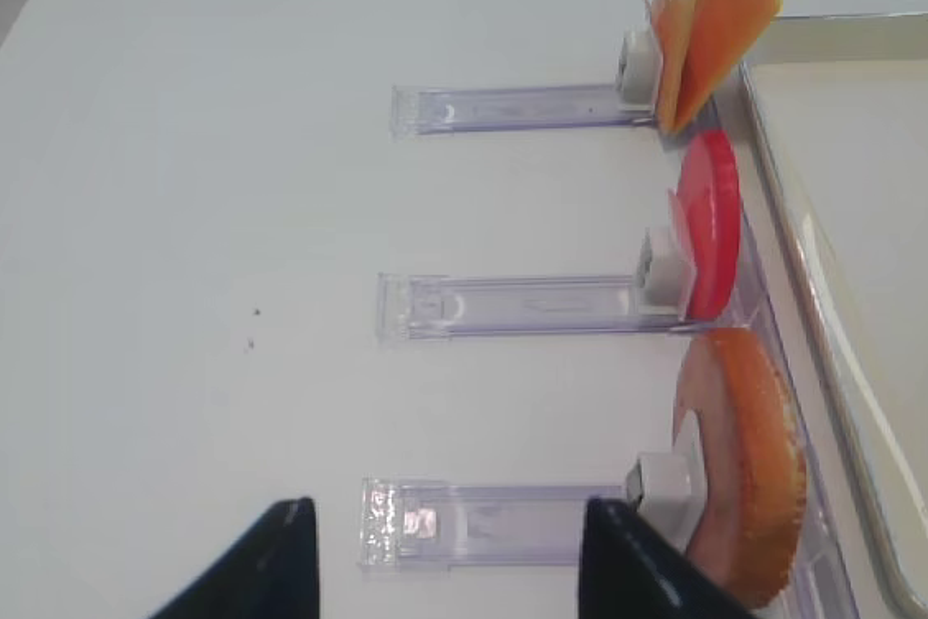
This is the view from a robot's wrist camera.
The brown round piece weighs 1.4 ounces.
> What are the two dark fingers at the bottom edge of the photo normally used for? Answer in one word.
Grasping
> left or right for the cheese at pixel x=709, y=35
right
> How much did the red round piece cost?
I can't tell from the photo how much the red round piece cost.
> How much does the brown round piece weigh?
The brown round piece weighs 1.4 ounces.
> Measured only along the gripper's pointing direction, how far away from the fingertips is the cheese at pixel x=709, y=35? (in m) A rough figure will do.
0.34
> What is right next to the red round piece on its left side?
A small white block is right next to the red round piece on its left side.
